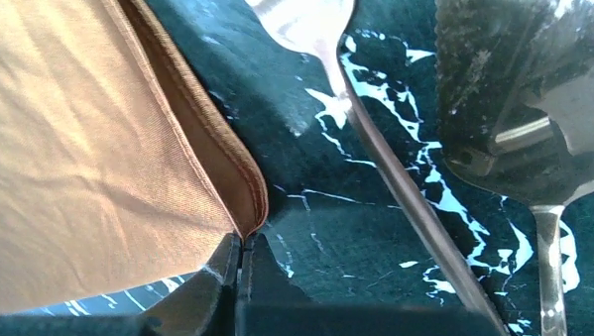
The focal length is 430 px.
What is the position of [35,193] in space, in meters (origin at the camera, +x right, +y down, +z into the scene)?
(-0.141, 0.014, 0.220)

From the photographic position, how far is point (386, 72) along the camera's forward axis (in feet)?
0.375

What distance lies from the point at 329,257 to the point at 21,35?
14.3 centimetres

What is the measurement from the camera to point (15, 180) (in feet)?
0.724

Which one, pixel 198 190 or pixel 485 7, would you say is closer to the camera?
pixel 485 7

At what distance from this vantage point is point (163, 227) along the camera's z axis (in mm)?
189

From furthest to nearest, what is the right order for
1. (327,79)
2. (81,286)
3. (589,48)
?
(81,286)
(327,79)
(589,48)

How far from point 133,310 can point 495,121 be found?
236 mm

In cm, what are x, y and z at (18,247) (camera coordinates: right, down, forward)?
(-18.6, 5.3, 26.9)

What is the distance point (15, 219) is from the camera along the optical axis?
24.7cm

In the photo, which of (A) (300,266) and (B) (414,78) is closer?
(B) (414,78)

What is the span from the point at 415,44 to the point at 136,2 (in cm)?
8.2

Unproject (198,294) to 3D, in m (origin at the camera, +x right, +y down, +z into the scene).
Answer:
(-0.020, 0.026, 0.086)

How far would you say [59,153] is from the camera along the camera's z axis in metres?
0.189

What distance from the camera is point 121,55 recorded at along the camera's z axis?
0.142 m

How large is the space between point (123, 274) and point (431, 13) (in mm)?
205

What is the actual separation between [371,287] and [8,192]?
0.207m

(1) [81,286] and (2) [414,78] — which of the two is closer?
(2) [414,78]

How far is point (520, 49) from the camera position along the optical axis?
0.099m

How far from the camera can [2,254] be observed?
28.7 centimetres

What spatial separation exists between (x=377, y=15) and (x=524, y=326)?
0.113m

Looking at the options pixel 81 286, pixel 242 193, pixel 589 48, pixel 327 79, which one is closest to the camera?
pixel 589 48

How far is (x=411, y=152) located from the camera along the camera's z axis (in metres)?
0.125
